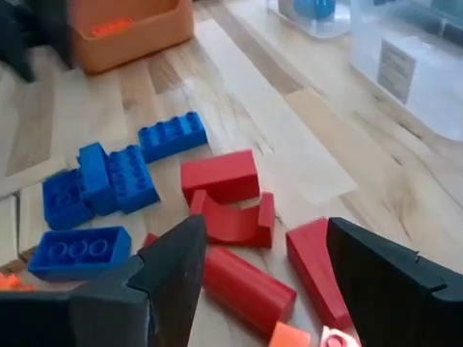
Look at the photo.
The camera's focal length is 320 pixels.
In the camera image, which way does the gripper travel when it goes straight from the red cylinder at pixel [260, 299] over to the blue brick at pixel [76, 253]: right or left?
left
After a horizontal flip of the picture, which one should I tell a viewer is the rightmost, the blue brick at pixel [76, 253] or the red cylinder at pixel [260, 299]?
the blue brick
